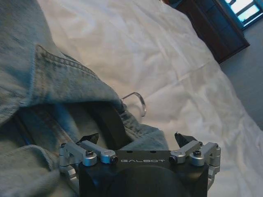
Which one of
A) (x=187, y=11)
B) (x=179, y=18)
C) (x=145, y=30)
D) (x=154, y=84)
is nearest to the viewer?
(x=154, y=84)

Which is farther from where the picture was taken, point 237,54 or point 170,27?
point 237,54

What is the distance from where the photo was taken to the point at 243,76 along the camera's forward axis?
2.715 metres

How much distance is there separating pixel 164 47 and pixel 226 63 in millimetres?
2766

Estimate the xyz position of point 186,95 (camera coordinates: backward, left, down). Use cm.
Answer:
(-48.4, -17.1, -1.2)

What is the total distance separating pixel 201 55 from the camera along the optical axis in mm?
904

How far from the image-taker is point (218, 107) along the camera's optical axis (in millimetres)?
700

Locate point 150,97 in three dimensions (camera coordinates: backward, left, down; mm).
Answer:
(-380, -49, -5)

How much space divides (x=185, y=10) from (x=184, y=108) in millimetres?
2567

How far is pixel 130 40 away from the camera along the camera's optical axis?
0.415 m

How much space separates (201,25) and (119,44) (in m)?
2.532

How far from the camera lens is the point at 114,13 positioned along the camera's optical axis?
427 mm

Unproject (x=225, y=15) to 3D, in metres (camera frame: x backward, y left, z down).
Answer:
(-2.234, -1.345, -1.184)

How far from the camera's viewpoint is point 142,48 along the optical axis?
0.430 metres

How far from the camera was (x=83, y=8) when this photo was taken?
0.355m

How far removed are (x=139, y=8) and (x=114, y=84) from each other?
0.395 m

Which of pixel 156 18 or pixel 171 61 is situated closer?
pixel 171 61

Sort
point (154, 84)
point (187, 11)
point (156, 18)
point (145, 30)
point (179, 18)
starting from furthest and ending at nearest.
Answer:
point (187, 11)
point (179, 18)
point (156, 18)
point (145, 30)
point (154, 84)

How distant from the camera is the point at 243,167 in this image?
0.551 m

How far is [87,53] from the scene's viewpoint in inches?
12.12

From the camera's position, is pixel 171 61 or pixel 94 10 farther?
pixel 171 61

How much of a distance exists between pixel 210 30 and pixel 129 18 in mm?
2400

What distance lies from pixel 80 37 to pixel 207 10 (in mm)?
2644
